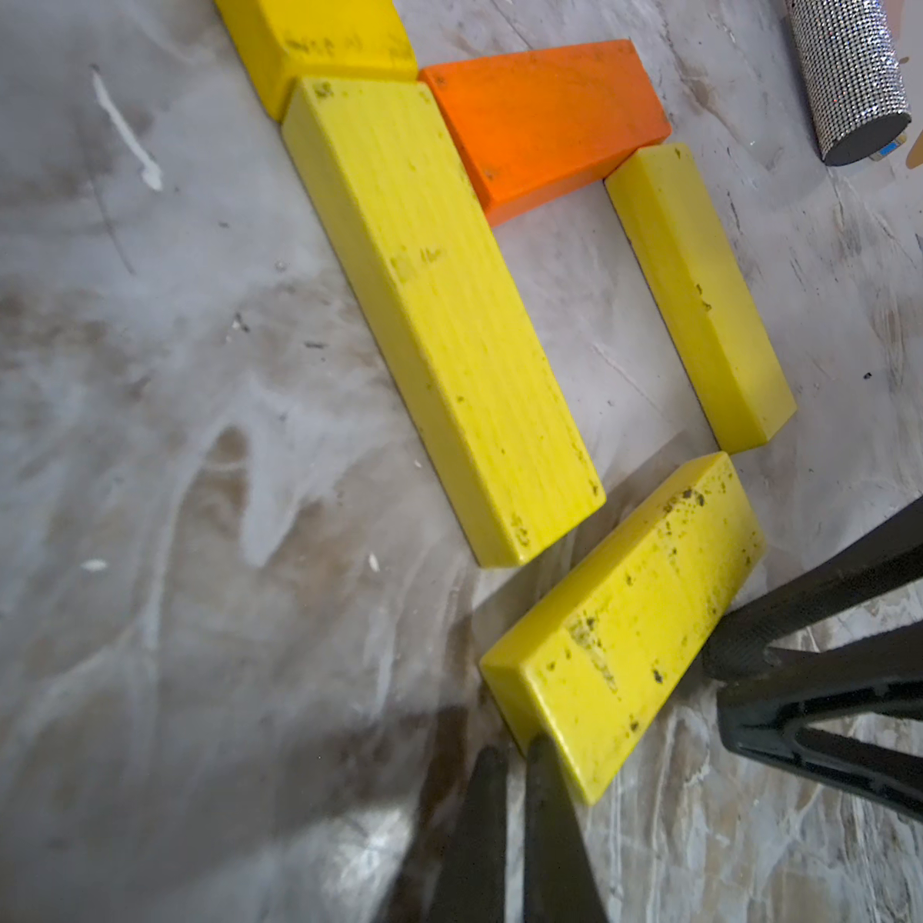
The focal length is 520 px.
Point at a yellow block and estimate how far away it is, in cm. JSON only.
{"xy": [657, 190], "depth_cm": 14.7}
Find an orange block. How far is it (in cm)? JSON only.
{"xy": [549, 117], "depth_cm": 12.4}
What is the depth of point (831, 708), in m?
0.11
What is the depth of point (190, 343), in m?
0.08
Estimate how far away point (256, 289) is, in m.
0.09
